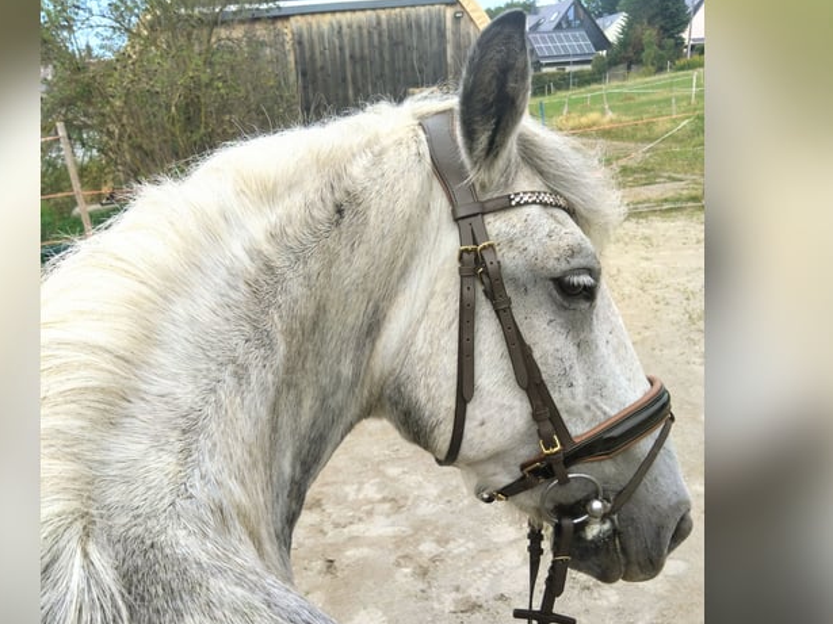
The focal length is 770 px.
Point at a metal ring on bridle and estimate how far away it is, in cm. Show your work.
Pixel: (591, 505)
Endpoints: (553, 479), (606, 513)
Apparent size = √((606 - 553)² + (513 - 479)²) = 63 px
Actual size ≈ 7.5 cm
Depth = focal length · actual size / apparent size = 770 · 7.5 / 63 = 91.7 cm
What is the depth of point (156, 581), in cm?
61.2
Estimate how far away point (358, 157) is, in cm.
86.7
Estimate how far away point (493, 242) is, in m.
0.833
